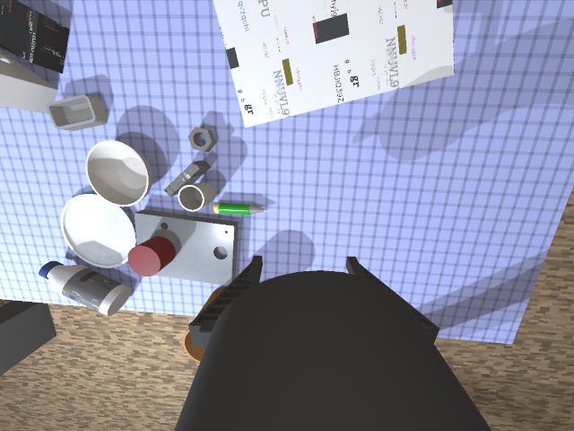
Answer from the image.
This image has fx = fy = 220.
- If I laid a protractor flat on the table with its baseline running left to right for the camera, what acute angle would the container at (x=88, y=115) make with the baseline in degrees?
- 10 degrees.
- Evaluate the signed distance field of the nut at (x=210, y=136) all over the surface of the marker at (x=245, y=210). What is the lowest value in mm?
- 80 mm.
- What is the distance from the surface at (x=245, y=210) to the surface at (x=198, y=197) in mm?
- 84 mm.
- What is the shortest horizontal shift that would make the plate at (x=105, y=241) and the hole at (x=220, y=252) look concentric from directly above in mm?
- 225 mm.
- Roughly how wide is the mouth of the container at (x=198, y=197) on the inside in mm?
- 34 mm.
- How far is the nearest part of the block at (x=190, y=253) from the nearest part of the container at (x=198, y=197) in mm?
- 24 mm.
